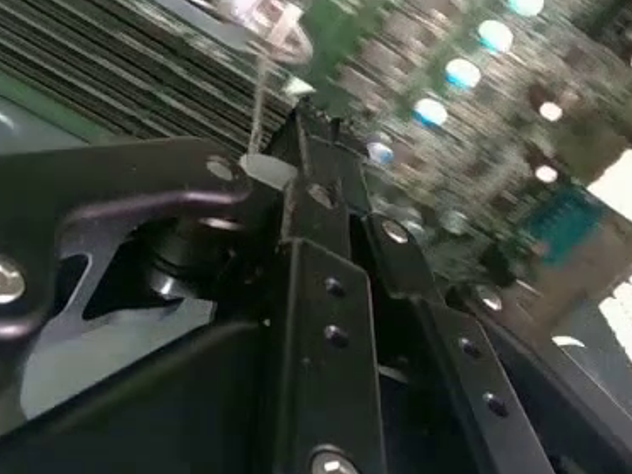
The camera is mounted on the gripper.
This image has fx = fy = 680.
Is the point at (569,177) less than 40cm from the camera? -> yes
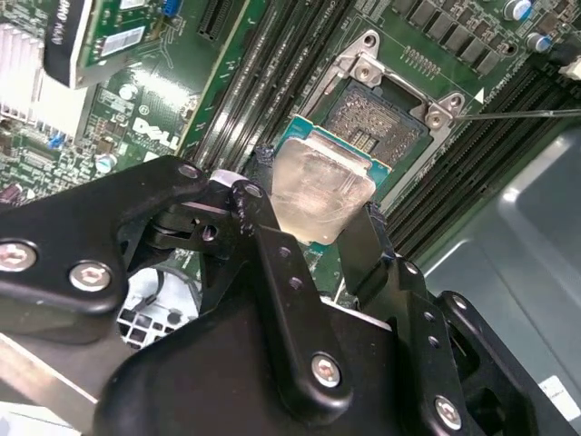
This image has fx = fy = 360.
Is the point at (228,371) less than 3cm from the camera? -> no
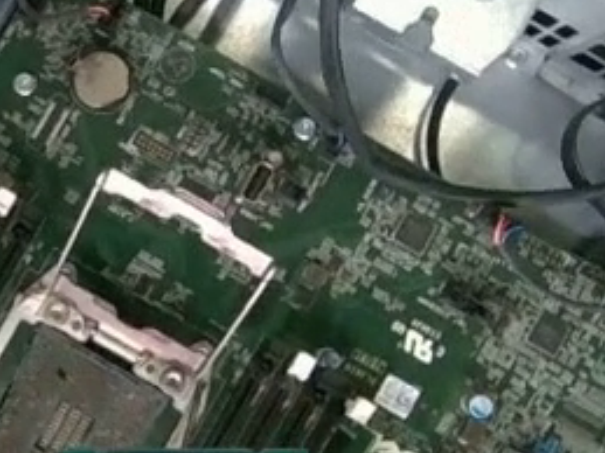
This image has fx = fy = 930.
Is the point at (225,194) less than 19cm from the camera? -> no
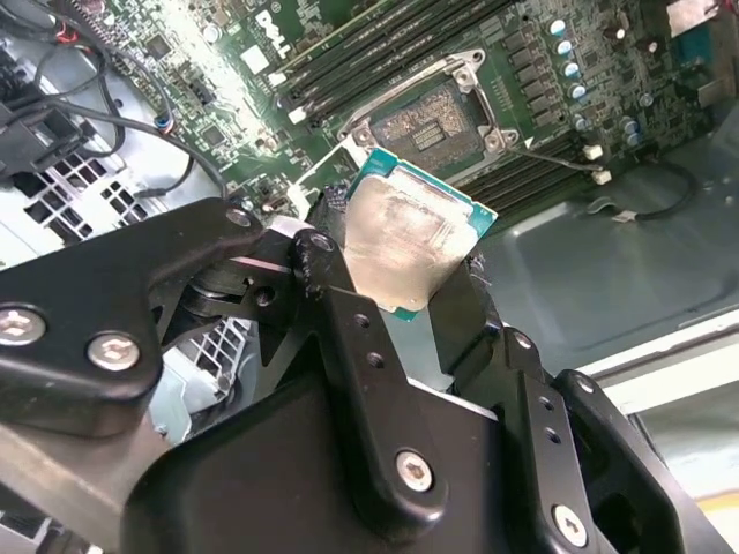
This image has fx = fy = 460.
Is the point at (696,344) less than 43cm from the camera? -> yes
